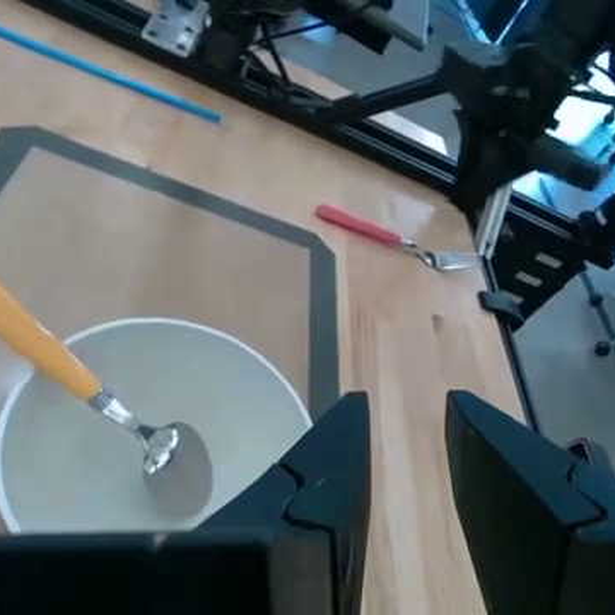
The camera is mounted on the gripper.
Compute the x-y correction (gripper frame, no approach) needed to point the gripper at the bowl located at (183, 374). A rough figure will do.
left 107 mm; down 85 mm
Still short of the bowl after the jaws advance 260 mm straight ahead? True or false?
false
